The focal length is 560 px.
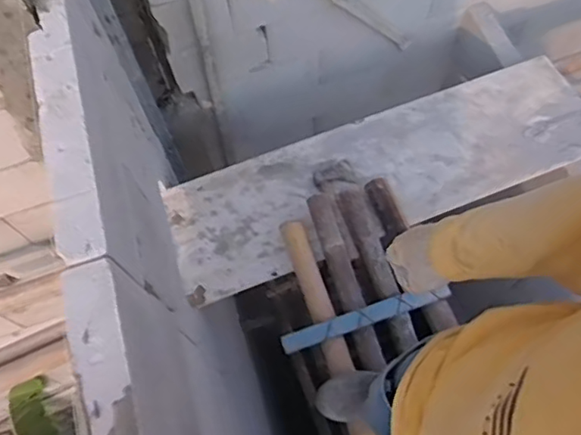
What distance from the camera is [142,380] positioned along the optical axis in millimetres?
793

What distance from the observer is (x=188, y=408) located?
1.03 metres

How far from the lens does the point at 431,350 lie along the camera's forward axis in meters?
0.63

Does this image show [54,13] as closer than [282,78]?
Yes

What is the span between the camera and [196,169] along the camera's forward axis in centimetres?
217.3

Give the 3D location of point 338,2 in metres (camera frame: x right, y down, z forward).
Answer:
(0.146, -0.657, 1.692)

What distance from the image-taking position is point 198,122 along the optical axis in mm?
2029

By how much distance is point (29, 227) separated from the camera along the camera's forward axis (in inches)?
63.82

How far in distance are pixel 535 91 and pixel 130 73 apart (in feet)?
3.96

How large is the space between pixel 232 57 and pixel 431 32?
28.37 inches

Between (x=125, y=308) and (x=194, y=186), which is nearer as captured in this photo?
(x=125, y=308)

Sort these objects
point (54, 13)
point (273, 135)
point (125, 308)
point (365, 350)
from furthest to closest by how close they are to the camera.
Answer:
point (273, 135), point (365, 350), point (54, 13), point (125, 308)

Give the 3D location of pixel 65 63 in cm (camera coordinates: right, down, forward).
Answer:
(-38.4, -26.4, 94.9)

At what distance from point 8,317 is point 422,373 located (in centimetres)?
193.1

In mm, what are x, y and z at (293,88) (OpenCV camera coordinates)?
(11, -470, 2019)

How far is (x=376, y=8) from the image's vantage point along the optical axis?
70.58 inches

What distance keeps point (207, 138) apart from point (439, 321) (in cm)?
110.1

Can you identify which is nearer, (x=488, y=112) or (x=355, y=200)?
(x=355, y=200)

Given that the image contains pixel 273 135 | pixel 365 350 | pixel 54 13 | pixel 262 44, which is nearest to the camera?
pixel 54 13

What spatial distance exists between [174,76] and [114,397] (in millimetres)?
1277

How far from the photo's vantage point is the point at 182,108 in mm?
1956

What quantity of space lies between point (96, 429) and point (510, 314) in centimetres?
51.8

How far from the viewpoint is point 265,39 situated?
5.891 feet
